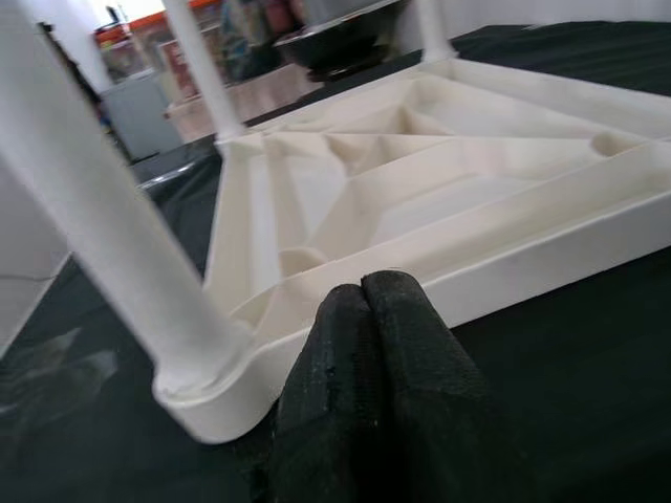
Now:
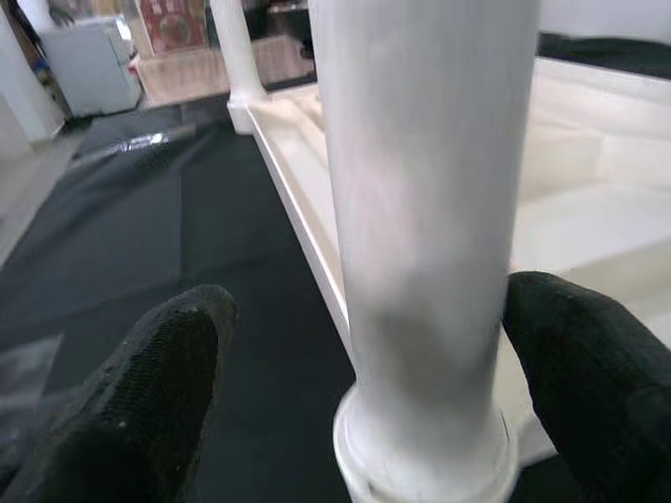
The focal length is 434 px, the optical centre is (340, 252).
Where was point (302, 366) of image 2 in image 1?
hidden
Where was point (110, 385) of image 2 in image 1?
on the gripper
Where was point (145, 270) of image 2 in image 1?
hidden
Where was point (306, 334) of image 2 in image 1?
hidden
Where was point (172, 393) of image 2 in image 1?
on the gripper
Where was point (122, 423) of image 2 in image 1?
on the gripper
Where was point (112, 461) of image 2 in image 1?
on the gripper
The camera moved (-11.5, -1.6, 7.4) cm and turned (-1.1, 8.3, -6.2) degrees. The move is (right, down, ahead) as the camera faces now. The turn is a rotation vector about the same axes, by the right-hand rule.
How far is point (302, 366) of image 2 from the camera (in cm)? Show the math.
Same point in image 1: hidden, so can't triangulate
Depth by eye: about 19.7 cm
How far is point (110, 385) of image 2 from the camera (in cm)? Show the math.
Same point in image 1: it moves with the camera, so can't triangulate
Depth by eye: about 6.3 cm
